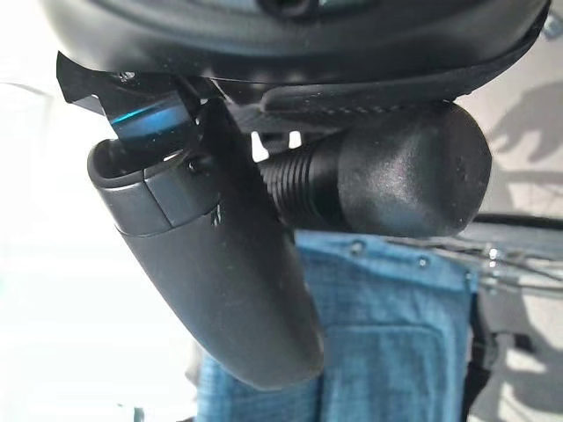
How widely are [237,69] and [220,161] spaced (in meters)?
0.021

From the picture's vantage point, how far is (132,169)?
0.194 feet

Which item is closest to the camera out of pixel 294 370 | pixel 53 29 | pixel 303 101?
pixel 53 29

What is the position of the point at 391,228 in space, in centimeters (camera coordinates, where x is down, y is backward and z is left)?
(0.2, -7.2, -3.0)

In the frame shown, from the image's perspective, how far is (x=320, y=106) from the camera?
6.4 centimetres

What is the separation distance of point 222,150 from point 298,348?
67 millimetres

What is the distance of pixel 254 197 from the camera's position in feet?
0.241

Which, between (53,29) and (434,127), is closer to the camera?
(53,29)

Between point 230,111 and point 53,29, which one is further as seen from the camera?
point 230,111

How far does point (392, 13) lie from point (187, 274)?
0.072 m

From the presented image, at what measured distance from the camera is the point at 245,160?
7.2 centimetres

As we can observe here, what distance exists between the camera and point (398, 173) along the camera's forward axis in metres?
0.064

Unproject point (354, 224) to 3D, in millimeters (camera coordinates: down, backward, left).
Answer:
(1, -76, -21)

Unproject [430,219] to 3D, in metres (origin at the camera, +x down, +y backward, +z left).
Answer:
(0.000, -0.066, -0.037)

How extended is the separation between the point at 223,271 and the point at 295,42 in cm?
5.4

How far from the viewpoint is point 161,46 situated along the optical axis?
0.046 meters

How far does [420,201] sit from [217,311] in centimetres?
6.2

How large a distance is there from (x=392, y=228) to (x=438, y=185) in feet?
0.050

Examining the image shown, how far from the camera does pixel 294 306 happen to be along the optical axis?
8.5 cm

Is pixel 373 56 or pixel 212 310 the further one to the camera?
pixel 212 310

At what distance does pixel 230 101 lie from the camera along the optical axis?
2.64 inches

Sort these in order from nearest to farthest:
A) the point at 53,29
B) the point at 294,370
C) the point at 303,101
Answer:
the point at 53,29
the point at 303,101
the point at 294,370

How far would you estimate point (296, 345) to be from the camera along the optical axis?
0.087 meters
